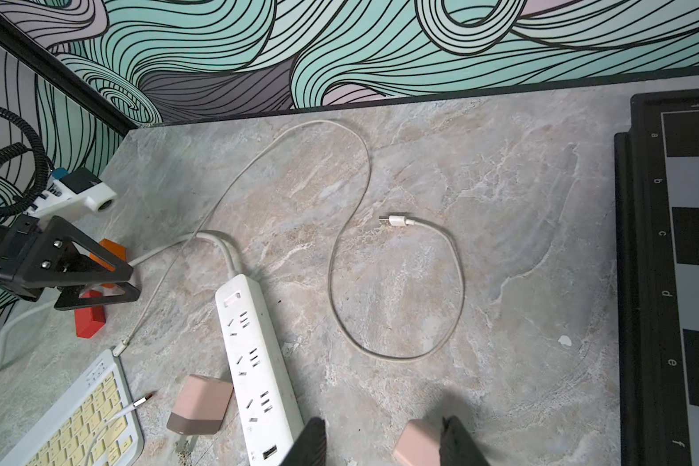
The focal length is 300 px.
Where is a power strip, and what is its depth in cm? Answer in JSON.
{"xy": [269, 414], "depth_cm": 25.3}
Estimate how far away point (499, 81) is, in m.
0.372
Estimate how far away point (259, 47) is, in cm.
41.4
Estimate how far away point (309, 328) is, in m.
0.299
